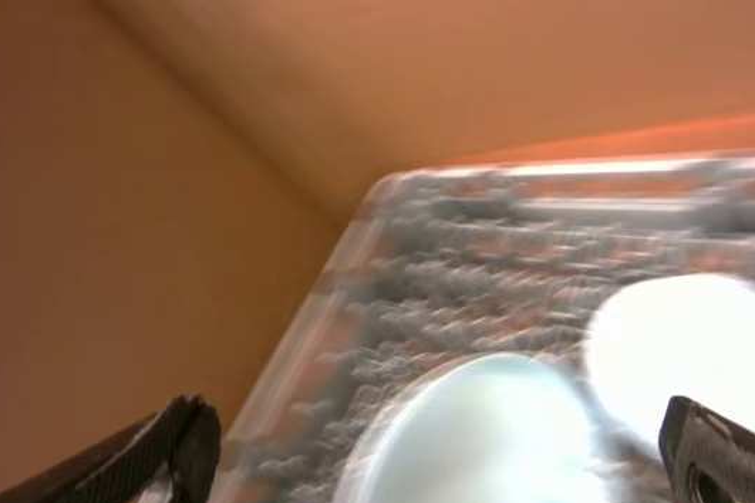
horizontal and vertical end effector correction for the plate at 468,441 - Right by 1.7 centimeters, down by 14.0 centimeters.
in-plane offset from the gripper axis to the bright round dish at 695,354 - Right by 14.5 centimeters, down by 9.1 centimeters.
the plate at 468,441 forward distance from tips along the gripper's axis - 12.1 centimeters.
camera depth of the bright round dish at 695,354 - 26.0 centimeters.
